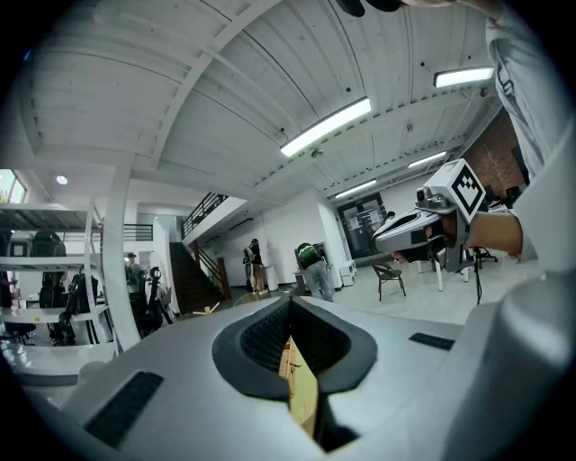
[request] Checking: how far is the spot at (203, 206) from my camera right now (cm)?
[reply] 479.9 cm
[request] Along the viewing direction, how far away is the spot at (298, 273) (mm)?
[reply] 3396 mm
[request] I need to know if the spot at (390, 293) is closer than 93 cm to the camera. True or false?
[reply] False
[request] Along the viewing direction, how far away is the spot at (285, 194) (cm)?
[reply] 386.1 cm
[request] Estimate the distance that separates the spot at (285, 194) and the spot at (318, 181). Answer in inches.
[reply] 39.1 in
